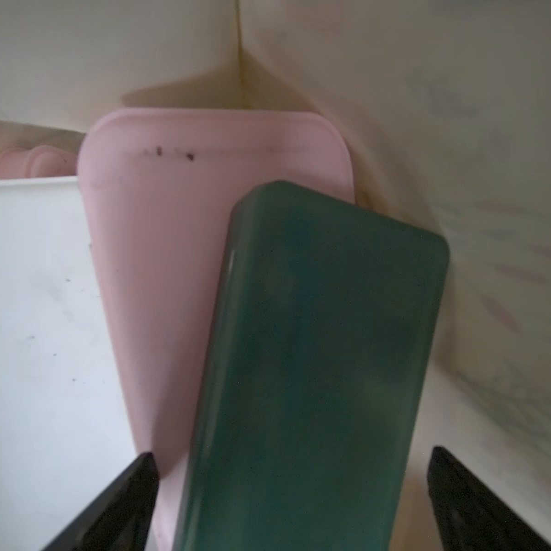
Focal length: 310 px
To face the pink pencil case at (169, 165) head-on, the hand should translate 38 millimetres to the left and 75 millimetres up.
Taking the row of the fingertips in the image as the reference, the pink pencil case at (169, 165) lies above it.
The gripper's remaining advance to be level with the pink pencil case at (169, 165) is 42 millimetres.
